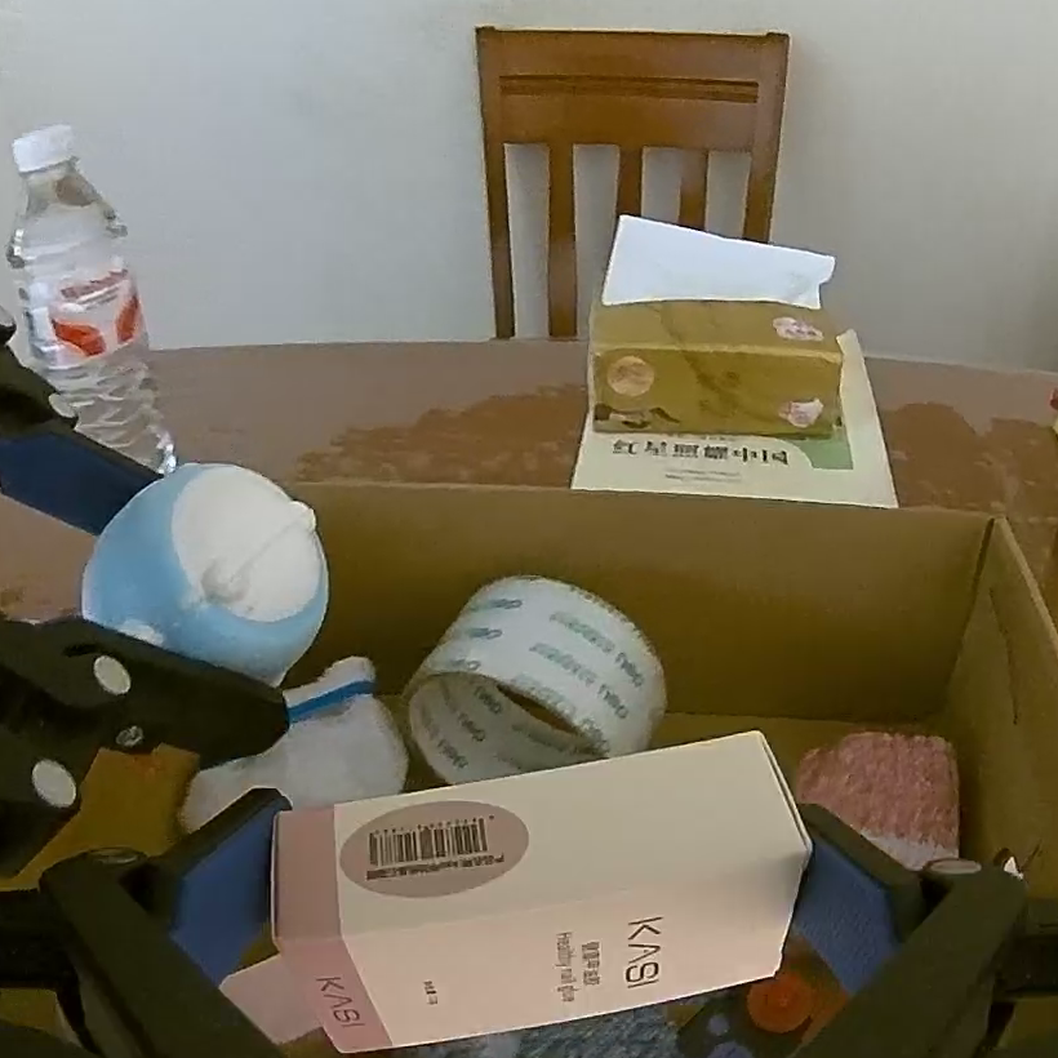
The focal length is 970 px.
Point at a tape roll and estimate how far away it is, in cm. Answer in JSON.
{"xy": [539, 680], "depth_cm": 29.5}
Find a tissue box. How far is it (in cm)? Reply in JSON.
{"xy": [675, 365], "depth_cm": 47.9}
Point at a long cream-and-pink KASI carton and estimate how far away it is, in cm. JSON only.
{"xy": [647, 878], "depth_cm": 12.1}
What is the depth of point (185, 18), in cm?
107.1
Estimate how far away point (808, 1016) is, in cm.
25.5
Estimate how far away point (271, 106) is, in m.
1.15
